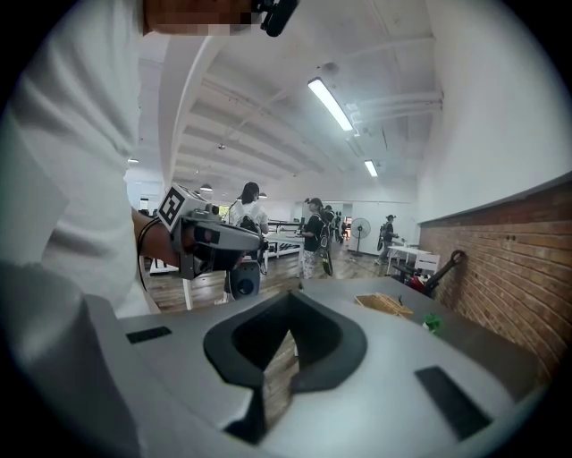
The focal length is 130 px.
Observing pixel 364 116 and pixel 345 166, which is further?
pixel 345 166

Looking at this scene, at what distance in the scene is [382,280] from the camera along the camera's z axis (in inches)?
36.59

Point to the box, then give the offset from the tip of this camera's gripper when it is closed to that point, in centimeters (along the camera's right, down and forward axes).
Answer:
(385, 303), offset (45.6, 31.7, 39.5)

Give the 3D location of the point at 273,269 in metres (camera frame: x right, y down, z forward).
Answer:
(-0.400, 1.044, 3.042)

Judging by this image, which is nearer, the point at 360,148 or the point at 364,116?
the point at 364,116

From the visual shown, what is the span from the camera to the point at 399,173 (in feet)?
12.933

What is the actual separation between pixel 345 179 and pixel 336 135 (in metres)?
2.744

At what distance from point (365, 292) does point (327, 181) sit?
6029 mm

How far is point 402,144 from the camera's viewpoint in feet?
7.603

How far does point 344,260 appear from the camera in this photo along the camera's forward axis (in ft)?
13.430

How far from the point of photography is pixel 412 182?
375.2cm

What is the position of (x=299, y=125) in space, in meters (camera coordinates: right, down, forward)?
(0.242, -2.494, 2.930)

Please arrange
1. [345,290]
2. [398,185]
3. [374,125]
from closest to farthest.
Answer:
[345,290] < [374,125] < [398,185]

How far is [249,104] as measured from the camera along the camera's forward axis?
83.44 inches

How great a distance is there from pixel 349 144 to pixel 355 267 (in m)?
3.144

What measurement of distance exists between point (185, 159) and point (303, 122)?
5139 millimetres

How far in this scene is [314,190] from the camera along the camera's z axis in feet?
20.189

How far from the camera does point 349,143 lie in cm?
238.5
